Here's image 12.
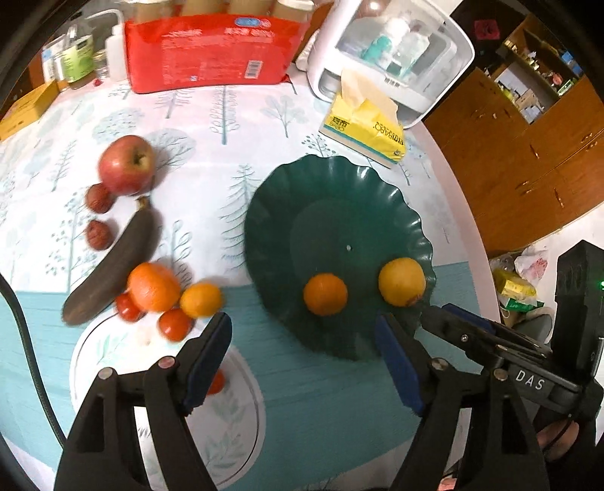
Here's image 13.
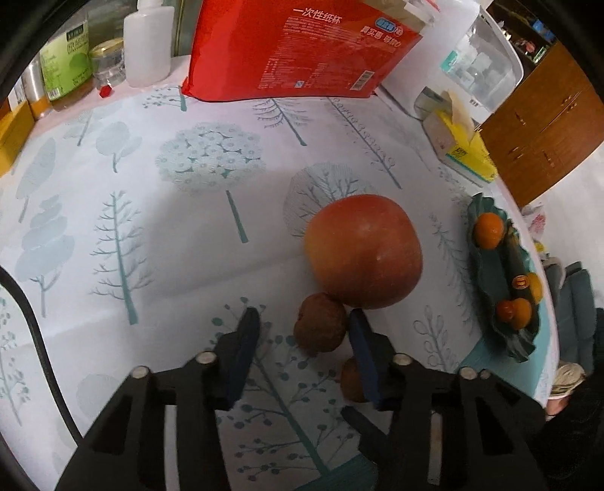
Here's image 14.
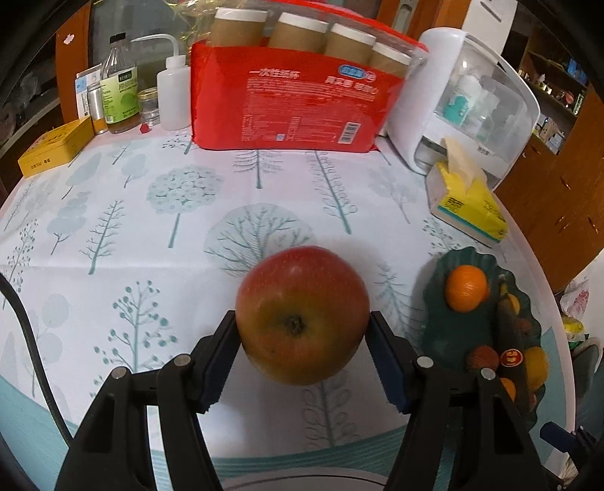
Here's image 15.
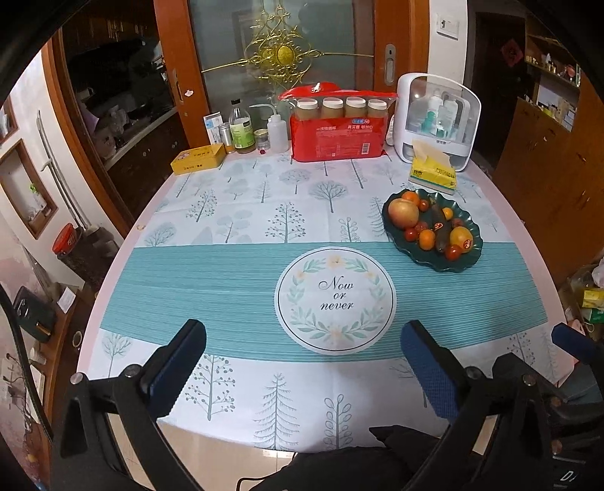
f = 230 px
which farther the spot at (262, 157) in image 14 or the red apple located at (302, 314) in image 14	spot at (262, 157) in image 14
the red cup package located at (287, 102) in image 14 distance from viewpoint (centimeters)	23.0
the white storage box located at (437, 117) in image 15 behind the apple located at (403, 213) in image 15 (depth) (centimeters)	12.3
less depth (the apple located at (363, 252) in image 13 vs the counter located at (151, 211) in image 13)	apple
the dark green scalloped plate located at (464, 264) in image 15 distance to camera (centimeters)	36.2
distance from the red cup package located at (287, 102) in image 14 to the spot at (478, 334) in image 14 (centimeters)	33.3
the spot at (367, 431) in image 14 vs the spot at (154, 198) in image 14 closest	spot at (367, 431) in image 14
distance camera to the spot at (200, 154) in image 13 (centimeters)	15.8
